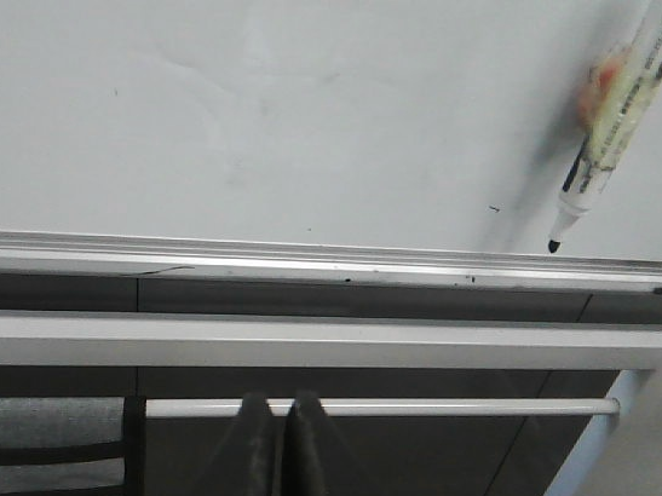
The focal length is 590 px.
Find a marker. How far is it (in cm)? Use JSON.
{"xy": [619, 91], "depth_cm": 23.1}
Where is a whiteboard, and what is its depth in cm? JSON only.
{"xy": [391, 124], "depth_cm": 24.7}
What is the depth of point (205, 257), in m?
0.270
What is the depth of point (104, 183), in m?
0.245
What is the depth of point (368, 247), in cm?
28.1
